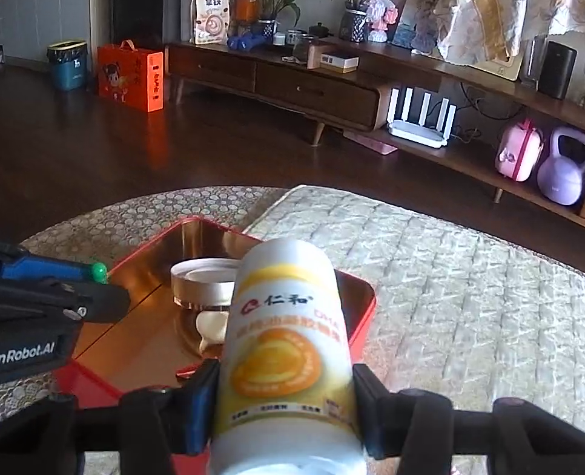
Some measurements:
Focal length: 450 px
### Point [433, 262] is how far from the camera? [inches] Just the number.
18.4

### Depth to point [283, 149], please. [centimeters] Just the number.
185.4

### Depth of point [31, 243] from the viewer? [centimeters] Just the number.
44.1

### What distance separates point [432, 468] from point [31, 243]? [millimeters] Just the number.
491

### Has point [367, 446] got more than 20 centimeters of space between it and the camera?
No.

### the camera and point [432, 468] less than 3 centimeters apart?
No.

